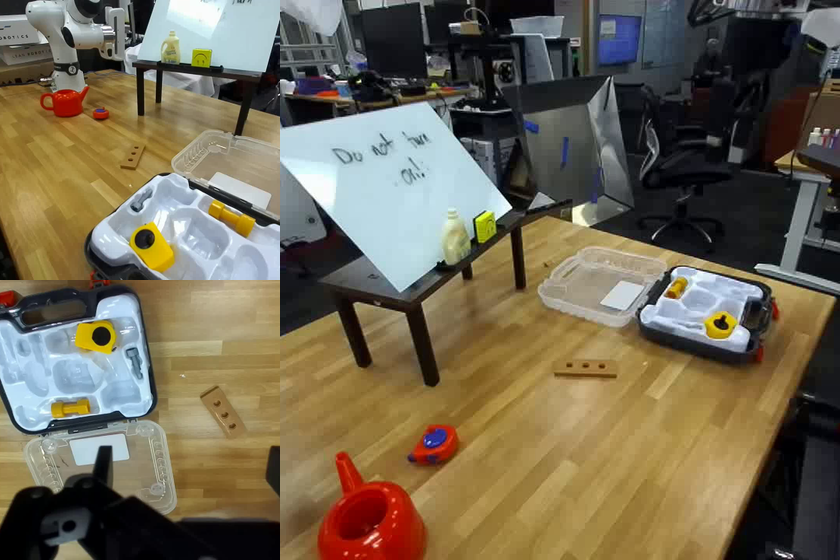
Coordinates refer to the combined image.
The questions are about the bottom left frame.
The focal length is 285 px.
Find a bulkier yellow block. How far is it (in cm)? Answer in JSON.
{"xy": [89, 336], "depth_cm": 46.3}
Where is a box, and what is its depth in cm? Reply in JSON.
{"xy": [75, 375], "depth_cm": 51.5}
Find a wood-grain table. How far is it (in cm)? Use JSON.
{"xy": [278, 369], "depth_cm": 52.9}
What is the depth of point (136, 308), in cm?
44.3
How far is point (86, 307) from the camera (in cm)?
45.0
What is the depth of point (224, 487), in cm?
64.1
